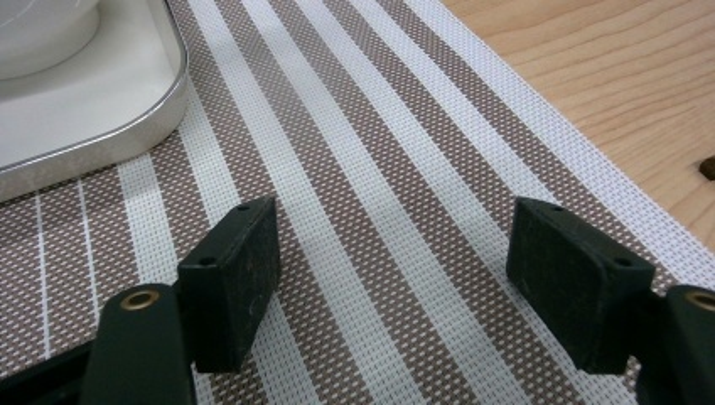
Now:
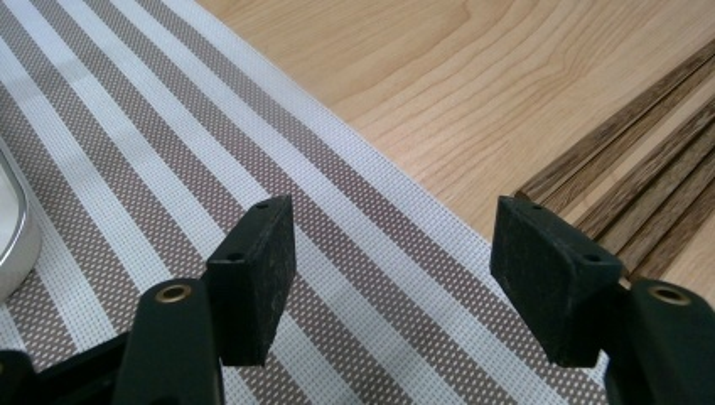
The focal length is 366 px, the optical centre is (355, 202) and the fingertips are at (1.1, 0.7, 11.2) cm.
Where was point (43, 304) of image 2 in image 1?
[180, 161]
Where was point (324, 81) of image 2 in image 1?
[479, 13]
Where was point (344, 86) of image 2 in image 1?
[501, 22]
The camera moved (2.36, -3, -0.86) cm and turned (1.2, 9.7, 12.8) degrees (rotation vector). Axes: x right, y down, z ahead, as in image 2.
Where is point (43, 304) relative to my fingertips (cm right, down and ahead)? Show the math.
Match in image 1: (180, 161)
Lens distortion: small
Corrected for the turn = (180, 161) rotated by (-1.2, -9.7, -12.8) degrees = (92, 216)
Disparity in y = 216 - 304 = -88 px
Pixels from centre = 216 - 202 = 14 px
Depth = (focal length * move down - pixels from centre * move ahead) / disparity = (366 * (-3) - 14 * (-0.86)) / (-88) = (-1098 - (-12.04)) / (-88) = -1085.96 / (-88) = 12.3 cm
Right of the camera = (x - centre x) * depth / focal length = (43 - 355) * 12.3 / 366 = -10.5 cm
Down from the camera = (y - centre y) * depth / focal length = (304 - 202) * 12.3 / 366 = 3.4 cm
Offset = (right, down, depth) - fingertips = (-10.5, 3.4, 12.3) - (1.1, 0.7, 11.2) = (-11.6, 2.7, 1.1) cm
Between the fingers? no
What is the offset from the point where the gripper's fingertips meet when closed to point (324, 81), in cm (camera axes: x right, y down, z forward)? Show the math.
Match in image 1: (479, 13)
Lens distortion: small
Corrected for the turn = (479, 13) rotated by (-1.2, -9.7, -12.8) degrees = (371, 13)
Disparity in y = 13 - 81 = -68 px
Pixels from centre = 13 - 202 = -189 px
Depth = (focal length * move down - pixels from centre * move ahead) / disparity = (366 * (-3) - (-189) * (-0.86)) / (-68) = (-1098 - 162.54) / (-68) = -1260.54 / (-68) = 18.5 cm
Right of the camera = (x - centre x) * depth / focal length = (324 - 355) * 18.5 / 366 = -1.6 cm
Down from the camera = (y - centre y) * depth / focal length = (81 - 202) * 18.5 / 366 = -6.1 cm
Offset = (right, down, depth) - fingertips = (-1.6, -6.1, 18.5) - (1.1, 0.7, 11.2) = (-2.7, -6.8, 7.3) cm
Between the fingers? no
